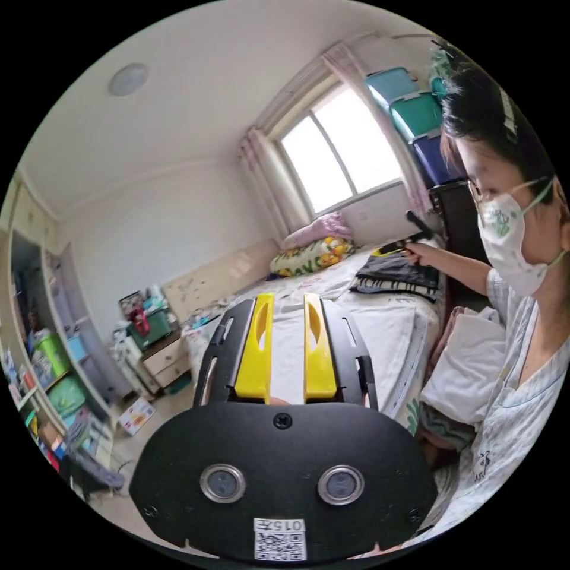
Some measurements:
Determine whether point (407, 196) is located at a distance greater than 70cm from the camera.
Yes.
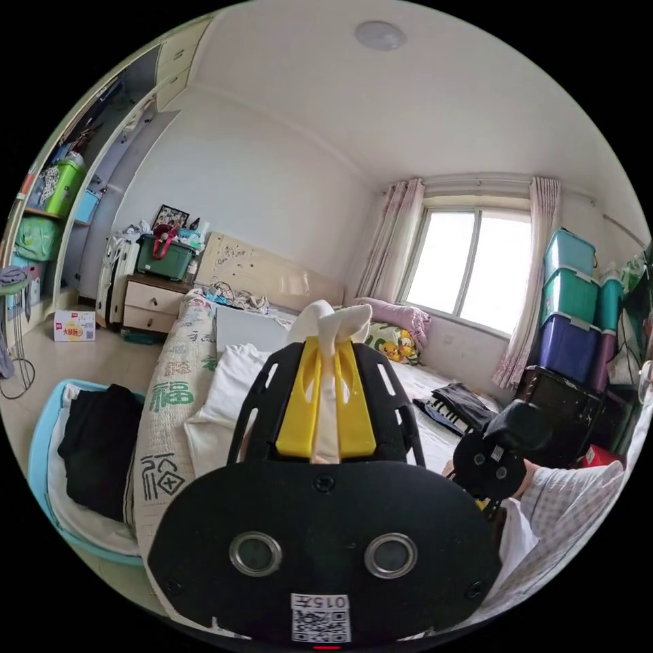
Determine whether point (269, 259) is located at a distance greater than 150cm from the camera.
Yes.
